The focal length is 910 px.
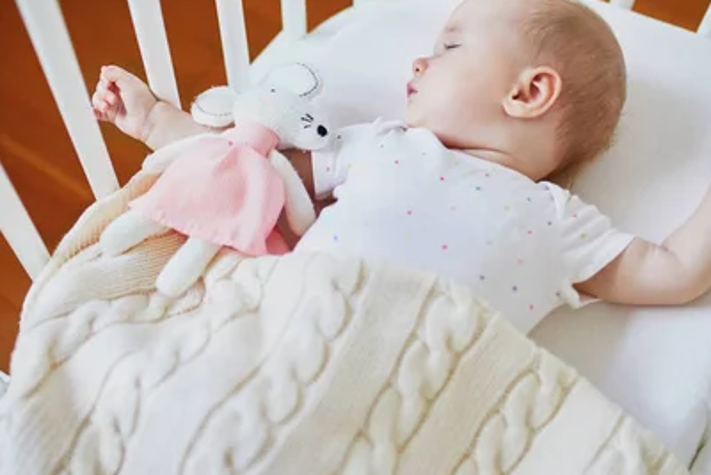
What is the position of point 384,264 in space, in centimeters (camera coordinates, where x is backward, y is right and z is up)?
(-71, 2, -2)

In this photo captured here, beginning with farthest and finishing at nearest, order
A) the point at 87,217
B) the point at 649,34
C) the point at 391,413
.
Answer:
the point at 649,34 → the point at 87,217 → the point at 391,413

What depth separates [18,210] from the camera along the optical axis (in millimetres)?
729

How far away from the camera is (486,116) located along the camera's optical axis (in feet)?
2.89

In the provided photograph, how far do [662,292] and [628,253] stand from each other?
0.15 feet

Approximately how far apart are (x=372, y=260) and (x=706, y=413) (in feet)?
1.09

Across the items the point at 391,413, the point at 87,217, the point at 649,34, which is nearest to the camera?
the point at 391,413

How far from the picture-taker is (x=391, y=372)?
2.24 ft

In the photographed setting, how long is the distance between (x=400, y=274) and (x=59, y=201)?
799 millimetres

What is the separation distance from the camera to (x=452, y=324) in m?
0.70

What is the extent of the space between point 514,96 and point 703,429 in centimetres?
34

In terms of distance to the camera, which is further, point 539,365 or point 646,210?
point 646,210

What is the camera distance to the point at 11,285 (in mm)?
1280

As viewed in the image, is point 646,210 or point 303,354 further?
point 646,210

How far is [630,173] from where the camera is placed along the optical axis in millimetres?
928

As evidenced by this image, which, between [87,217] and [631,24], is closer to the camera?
[87,217]

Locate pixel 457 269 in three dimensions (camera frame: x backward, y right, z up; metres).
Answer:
(-0.80, 0.09, -0.03)

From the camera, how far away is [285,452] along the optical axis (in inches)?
25.7

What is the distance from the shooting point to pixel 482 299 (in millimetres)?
728

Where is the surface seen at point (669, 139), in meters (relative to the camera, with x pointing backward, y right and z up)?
(-0.94, 0.32, 0.10)

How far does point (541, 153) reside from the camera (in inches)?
35.2

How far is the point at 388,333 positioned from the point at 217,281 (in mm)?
162

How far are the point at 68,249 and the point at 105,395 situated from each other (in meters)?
0.17
